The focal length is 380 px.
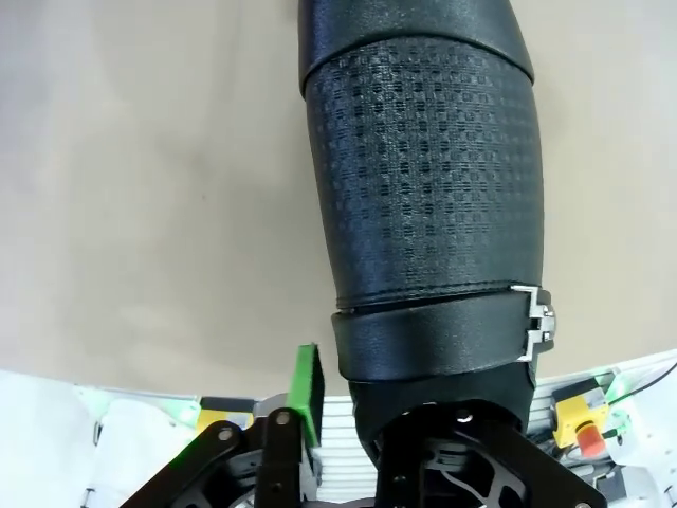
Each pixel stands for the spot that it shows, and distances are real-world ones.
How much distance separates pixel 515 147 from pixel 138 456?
21.26 inches

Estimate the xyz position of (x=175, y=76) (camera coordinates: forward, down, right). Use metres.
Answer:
(0.140, -0.078, -0.070)

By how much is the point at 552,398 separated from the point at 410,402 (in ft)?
1.61

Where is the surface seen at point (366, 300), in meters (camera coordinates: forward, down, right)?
(0.104, 0.011, 0.007)

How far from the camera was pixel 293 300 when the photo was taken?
204 mm

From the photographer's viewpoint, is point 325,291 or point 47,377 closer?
point 325,291

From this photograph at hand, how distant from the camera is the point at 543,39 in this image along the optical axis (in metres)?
0.13

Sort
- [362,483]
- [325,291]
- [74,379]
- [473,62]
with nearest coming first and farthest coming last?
[473,62], [325,291], [74,379], [362,483]

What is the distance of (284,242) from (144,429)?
0.43 m

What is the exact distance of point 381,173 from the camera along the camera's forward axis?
10.2cm

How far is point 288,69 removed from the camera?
0.14m

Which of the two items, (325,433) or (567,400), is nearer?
(567,400)

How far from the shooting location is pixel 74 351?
240 millimetres

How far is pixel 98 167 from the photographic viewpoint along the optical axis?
0.532 ft

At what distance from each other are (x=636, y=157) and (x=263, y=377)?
0.842 feet

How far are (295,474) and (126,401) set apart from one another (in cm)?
51.2

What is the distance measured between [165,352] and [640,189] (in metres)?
0.30

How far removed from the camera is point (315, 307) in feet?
0.68

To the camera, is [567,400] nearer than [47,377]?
No

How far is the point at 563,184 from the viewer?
16.3cm

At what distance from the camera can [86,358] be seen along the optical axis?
0.798 feet

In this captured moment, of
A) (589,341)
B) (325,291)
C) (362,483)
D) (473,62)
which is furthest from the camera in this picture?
(362,483)

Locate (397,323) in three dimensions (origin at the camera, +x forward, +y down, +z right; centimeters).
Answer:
(9.9, 1.6, 1.5)
